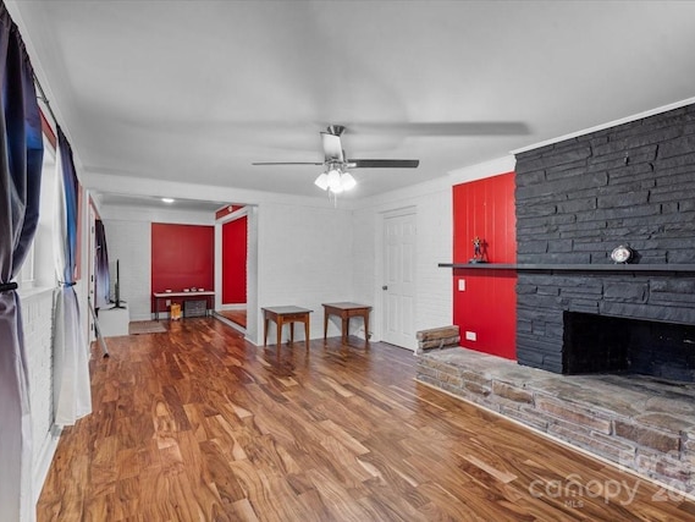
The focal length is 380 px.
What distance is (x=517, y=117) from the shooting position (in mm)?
2909

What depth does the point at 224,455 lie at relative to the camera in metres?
2.52

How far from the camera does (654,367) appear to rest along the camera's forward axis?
316 centimetres

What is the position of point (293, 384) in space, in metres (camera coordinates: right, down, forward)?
(-0.55, 1.28, 3.95)

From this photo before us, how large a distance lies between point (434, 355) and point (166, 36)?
3.43 meters

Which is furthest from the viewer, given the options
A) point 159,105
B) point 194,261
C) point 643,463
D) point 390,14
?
point 194,261

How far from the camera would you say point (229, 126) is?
312cm

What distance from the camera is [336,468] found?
2.36 metres

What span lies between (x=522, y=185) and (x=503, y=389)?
6.39 feet

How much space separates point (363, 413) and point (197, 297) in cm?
631

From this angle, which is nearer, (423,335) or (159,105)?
(159,105)

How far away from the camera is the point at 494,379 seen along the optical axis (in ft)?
10.6

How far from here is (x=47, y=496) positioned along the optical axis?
2.08 meters

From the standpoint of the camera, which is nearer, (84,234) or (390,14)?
(390,14)

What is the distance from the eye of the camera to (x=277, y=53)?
2.05 metres

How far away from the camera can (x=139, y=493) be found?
2119mm

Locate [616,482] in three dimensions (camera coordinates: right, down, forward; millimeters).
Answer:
(1589, 1307, 2220)

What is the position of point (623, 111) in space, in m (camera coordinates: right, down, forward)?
(2.03, -1.09, 2.75)

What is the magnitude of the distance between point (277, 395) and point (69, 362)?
1.68 meters

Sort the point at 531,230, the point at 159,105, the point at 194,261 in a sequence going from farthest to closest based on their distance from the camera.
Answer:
the point at 194,261 > the point at 531,230 > the point at 159,105

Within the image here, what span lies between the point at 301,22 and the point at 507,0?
92 centimetres

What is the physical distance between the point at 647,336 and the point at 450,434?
6.45ft

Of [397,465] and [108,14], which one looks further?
[397,465]
